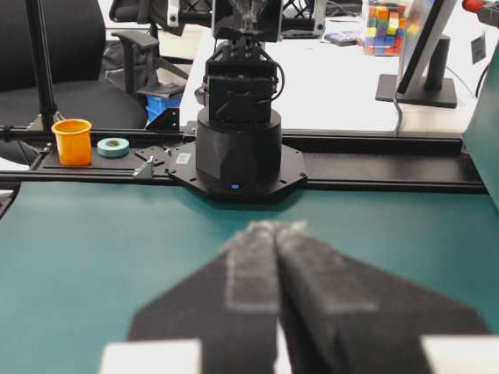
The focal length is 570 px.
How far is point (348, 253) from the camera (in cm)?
67.9
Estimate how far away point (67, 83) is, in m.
2.039
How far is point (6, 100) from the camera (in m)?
1.865
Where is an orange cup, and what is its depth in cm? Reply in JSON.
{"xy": [73, 141], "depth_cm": 80.6}
